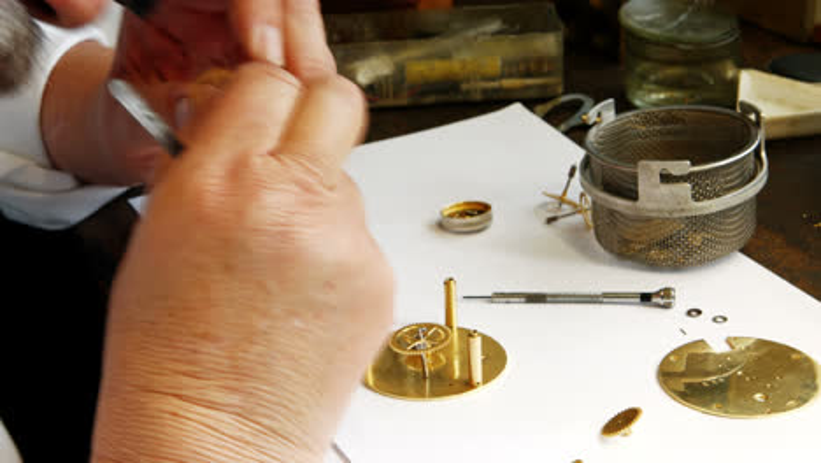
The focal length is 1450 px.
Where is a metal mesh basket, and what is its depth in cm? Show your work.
Position in the image: (674, 181)
Endpoints: (585, 190), (765, 172)
Size in the image = sqrt((765 - 585)^2 + (190 - 172)^2) = 181 px
True size: about 8.1 cm
Depth = focal length * true size / size in the image = 1450 * 8.1 / 181 = 64.9 cm
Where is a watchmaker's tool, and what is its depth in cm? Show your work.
Position in the image: (585, 299)
Endpoints: (465, 297), (674, 299)
Size in the image = sqrt((674 - 465)^2 + (299 - 297)^2) = 209 px
True size: about 9.1 cm
Depth = focal length * true size / size in the image = 1450 * 9.1 / 209 = 63.1 cm
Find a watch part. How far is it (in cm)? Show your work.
Position in the image: (467, 216)
Endpoints: (439, 220), (492, 214)
Size in the image = sqrt((492 - 439)^2 + (220 - 214)^2) = 53 px
True size: about 2.6 cm
Depth = focal length * true size / size in the image = 1450 * 2.6 / 53 = 71.1 cm
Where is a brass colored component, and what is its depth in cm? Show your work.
Position in the image: (435, 360)
Endpoints: (365, 376), (500, 346)
Size in the image = sqrt((500 - 365)^2 + (376 - 346)^2) = 138 px
True size: about 5.9 cm
Depth = focal length * true size / size in the image = 1450 * 5.9 / 138 = 62.0 cm
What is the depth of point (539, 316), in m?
0.637
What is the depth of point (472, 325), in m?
0.638
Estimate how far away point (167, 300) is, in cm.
45.8
